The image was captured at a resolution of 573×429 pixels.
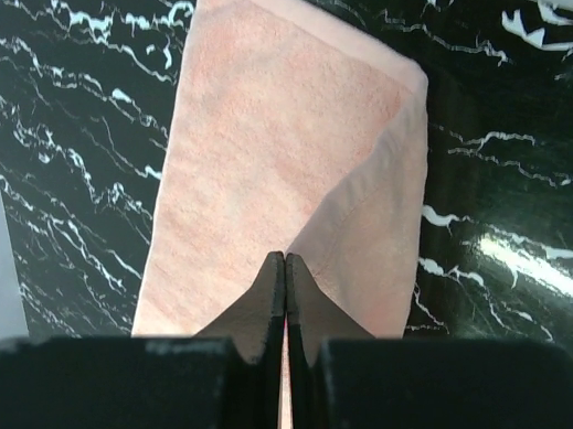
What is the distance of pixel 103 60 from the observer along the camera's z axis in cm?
37.9

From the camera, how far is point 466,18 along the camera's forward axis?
20.4 centimetres

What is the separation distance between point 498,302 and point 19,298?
0.784m

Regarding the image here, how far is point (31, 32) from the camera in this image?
1.408 ft

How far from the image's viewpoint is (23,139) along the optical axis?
52.6cm

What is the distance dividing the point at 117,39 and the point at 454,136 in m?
0.284

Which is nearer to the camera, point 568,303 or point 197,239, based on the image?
point 568,303

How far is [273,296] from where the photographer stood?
0.334 feet

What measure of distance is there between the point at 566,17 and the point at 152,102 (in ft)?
0.960

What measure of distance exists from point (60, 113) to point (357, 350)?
499mm

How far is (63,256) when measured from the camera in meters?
0.581

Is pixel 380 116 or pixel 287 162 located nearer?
pixel 380 116

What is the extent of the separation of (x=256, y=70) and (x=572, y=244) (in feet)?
0.680

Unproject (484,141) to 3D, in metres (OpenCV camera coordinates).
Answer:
(0.102, -0.038, 0.220)

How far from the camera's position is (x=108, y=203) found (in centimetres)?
46.3

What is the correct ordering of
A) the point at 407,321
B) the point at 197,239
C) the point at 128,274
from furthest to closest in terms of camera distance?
the point at 128,274
the point at 197,239
the point at 407,321

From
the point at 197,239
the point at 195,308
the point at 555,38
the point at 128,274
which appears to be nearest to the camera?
the point at 555,38

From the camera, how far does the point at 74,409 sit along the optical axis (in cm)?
3.1

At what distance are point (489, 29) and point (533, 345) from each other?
208mm

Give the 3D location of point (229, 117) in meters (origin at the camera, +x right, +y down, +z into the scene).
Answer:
(-0.041, -0.070, 0.308)

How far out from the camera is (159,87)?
1.143 feet

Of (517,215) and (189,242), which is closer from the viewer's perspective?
(517,215)

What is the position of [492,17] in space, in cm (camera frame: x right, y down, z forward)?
(9.6, -9.2, 19.7)
